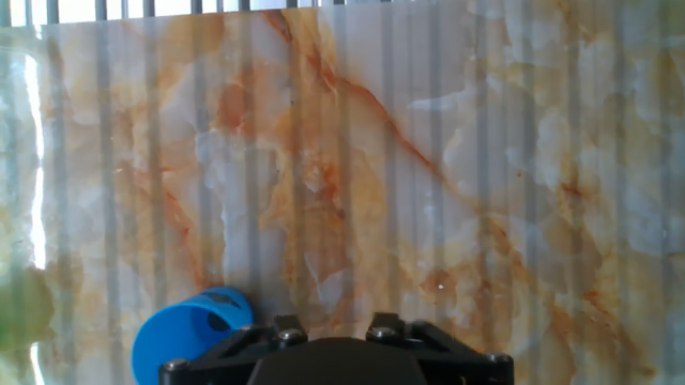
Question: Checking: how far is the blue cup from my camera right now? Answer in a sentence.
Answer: I'd say 398 millimeters.

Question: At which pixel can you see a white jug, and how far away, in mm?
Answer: This image doesn't seem to have a white jug in it.

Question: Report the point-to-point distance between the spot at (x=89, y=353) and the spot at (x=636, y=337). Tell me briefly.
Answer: About 470 millimeters apart.

